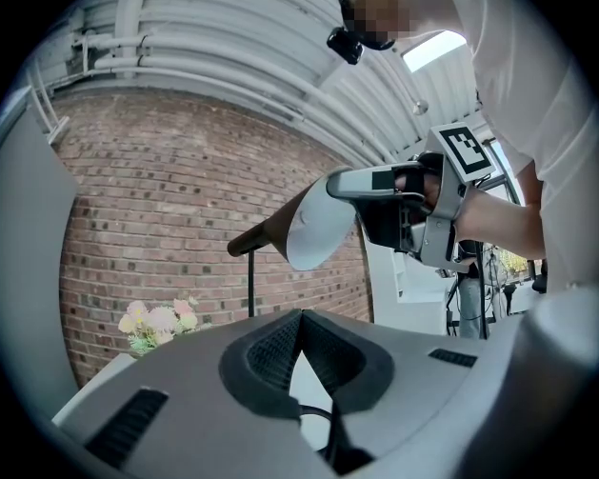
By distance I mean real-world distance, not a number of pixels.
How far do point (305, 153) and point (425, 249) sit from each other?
4.844 ft

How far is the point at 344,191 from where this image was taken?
15.8 centimetres

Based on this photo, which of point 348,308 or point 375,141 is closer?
point 348,308

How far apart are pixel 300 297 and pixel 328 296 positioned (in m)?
0.255

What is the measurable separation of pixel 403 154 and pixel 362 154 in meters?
1.131

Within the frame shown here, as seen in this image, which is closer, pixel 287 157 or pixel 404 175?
pixel 404 175

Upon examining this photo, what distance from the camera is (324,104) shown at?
109.7 cm

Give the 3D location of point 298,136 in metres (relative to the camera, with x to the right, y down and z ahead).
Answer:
(-0.007, -1.091, 1.334)

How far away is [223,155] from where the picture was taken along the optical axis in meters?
0.802

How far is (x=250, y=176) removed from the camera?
2.927ft

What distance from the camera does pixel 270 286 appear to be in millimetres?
795

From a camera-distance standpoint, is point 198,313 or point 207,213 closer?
point 198,313

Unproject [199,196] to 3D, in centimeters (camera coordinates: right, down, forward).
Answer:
(-54.4, -23.3, 67.4)

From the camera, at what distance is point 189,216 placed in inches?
24.59

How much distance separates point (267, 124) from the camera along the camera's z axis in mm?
1113

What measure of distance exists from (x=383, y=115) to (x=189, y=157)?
241.7 cm

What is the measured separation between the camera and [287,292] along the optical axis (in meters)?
0.846

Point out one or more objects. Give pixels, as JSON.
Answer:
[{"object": "thin lamp pole", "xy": [251, 284]}]
